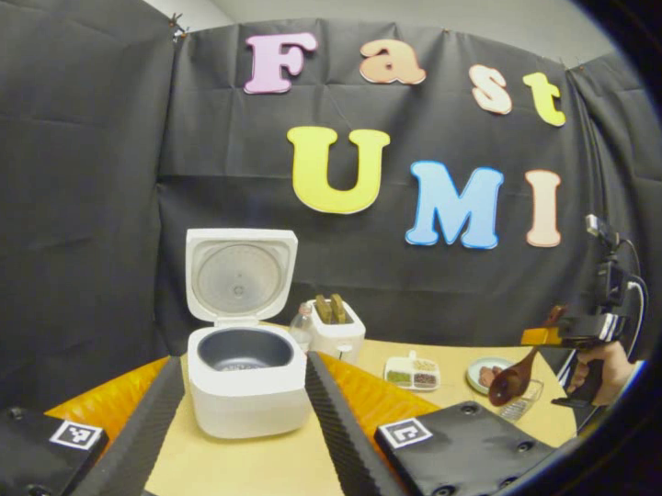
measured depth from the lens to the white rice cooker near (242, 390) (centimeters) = 42.9
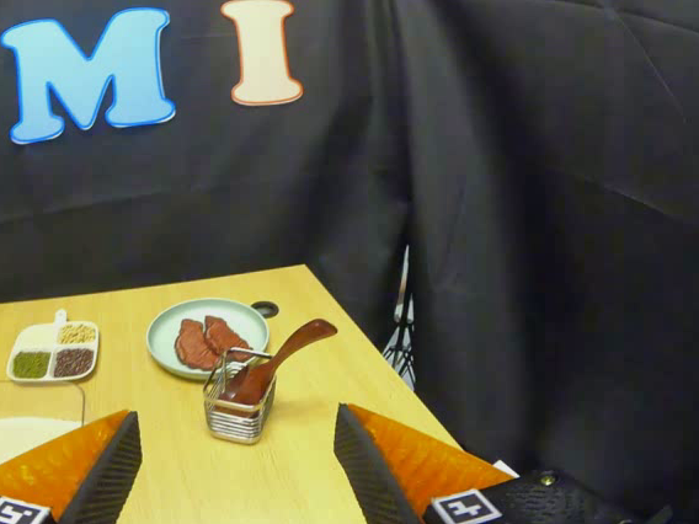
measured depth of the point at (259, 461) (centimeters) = 41.8
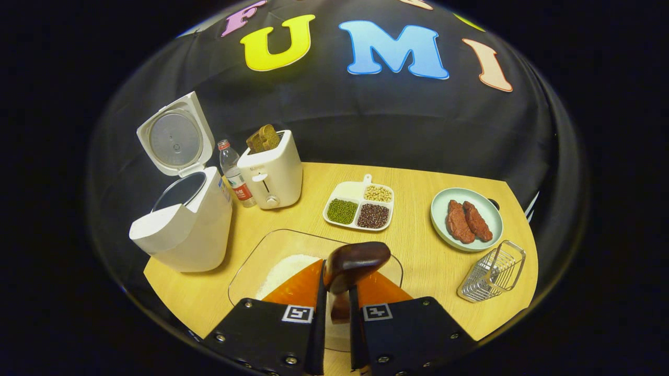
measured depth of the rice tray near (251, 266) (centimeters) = 30.2
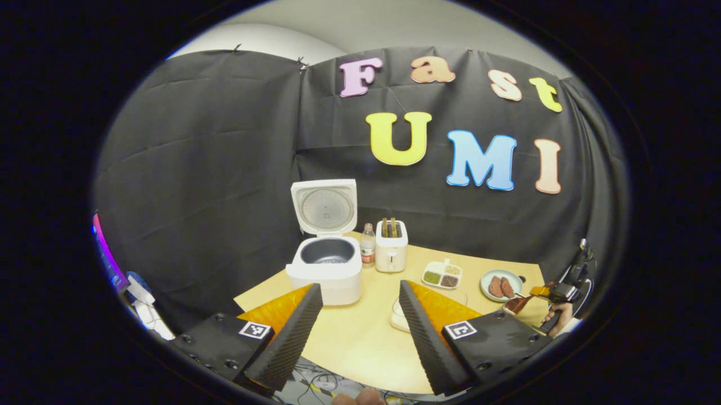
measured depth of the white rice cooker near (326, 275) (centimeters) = 49.6
